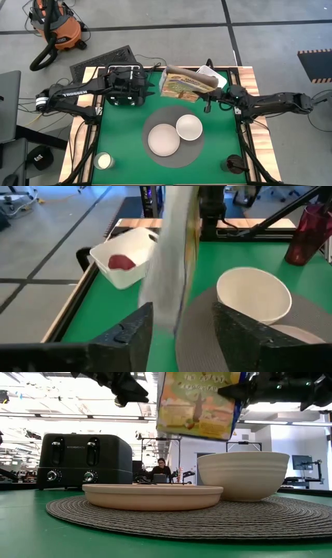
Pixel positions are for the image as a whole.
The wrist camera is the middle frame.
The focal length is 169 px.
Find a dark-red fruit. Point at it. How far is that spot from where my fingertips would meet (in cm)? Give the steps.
Where the fingertips would meet: at (183, 310), depth ~ 11.0 cm
Dark-red fruit: at (121, 262), depth ~ 46.5 cm
Forward = object depth - fingertip depth = 46.5 - 11.0 = 35.5 cm
Right of the fingertips ~ -13.9 cm
Down from the fingertips ~ -6.9 cm
Straight-line distance = sqrt(forward**2 + right**2 + down**2) = sqrt(35.5**2 + (-13.9)**2 + (-6.9)**2) = 38.7 cm
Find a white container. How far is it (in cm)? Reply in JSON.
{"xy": [136, 247], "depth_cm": 57.6}
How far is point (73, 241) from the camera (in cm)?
223.9
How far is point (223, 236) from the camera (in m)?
0.614
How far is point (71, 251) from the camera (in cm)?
207.2
